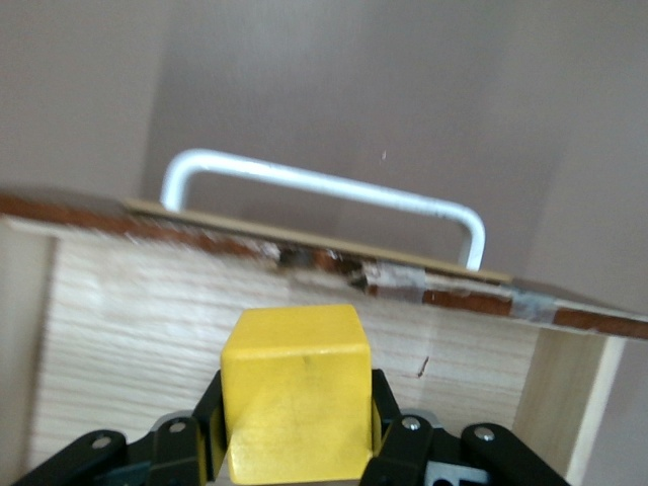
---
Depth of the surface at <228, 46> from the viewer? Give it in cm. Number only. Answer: 31.7
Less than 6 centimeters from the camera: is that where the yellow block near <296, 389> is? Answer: no
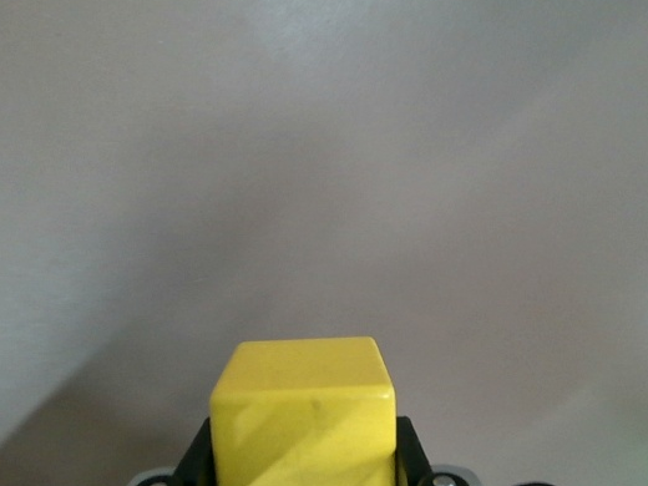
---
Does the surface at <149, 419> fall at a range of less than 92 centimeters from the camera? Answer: yes
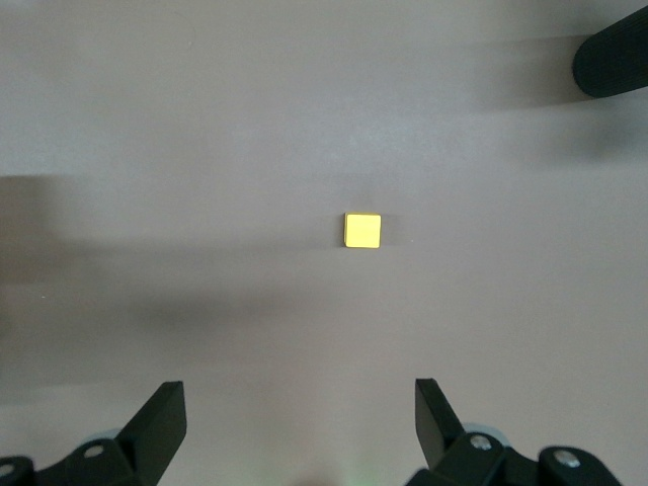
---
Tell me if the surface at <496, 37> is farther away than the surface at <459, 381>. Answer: no
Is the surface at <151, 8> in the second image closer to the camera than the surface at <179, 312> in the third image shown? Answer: yes
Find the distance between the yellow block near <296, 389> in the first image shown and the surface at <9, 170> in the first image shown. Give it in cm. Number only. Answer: 32.6
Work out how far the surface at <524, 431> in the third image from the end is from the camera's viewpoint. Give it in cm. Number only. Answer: 24.6
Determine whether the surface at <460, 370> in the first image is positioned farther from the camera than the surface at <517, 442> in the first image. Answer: yes
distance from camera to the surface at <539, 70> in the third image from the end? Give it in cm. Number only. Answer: 33.5
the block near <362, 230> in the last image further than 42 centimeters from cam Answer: yes
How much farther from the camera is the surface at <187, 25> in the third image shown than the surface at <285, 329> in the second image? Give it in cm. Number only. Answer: 18.6
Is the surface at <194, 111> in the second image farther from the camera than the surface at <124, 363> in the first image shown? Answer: yes
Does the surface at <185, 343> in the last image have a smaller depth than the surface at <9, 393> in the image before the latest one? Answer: no
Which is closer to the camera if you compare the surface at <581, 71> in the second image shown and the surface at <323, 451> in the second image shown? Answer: surface at <323, 451> in the second image shown
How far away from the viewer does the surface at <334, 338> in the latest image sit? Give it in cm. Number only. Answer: 67.1
